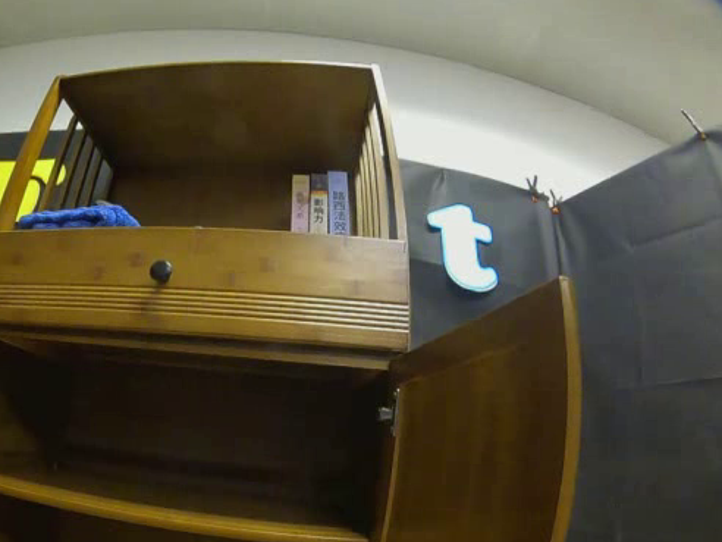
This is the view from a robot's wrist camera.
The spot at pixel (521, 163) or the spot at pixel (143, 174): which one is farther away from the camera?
spot at pixel (521, 163)
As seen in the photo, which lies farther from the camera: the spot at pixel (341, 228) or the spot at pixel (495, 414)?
spot at pixel (341, 228)
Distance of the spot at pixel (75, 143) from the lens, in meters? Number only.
0.843
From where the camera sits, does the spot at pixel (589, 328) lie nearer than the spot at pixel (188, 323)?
no
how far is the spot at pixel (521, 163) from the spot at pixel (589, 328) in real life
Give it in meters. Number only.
0.881
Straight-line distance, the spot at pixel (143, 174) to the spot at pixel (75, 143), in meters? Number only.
0.187
